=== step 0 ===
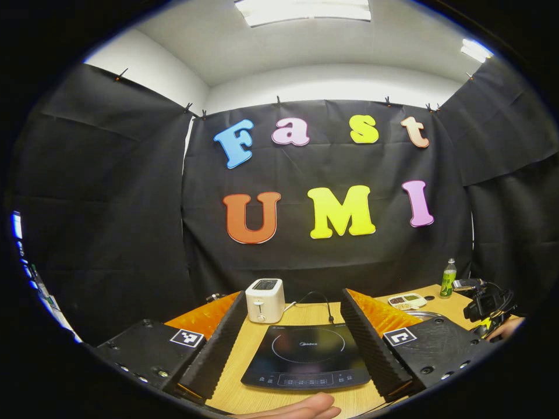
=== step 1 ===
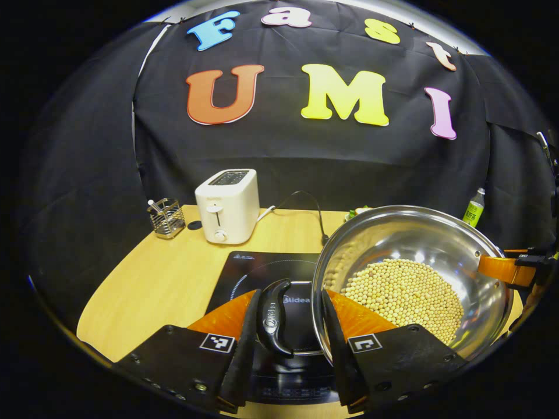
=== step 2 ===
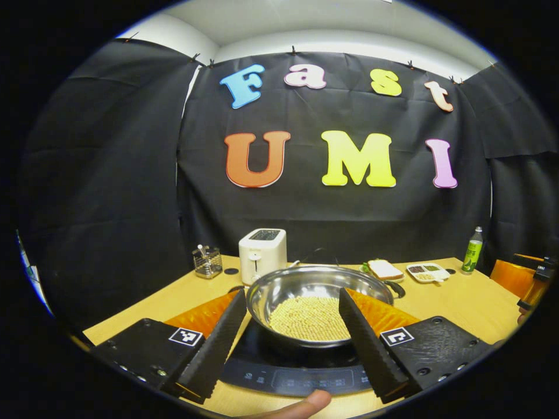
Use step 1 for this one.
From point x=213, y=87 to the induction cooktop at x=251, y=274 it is 80 centimetres.
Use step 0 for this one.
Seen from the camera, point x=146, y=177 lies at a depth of 86 centimetres.
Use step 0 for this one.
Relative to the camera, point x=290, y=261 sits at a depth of 99 centimetres.
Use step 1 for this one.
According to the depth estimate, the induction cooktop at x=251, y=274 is 34 centimetres from the camera.
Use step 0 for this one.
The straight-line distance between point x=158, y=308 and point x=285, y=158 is 129 centimetres.
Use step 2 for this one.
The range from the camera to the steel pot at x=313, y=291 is 43 centimetres.
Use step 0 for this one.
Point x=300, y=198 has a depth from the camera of 109 centimetres.
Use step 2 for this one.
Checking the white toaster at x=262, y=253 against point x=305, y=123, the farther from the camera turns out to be point x=305, y=123.
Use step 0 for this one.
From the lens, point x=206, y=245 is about 104 centimetres away.
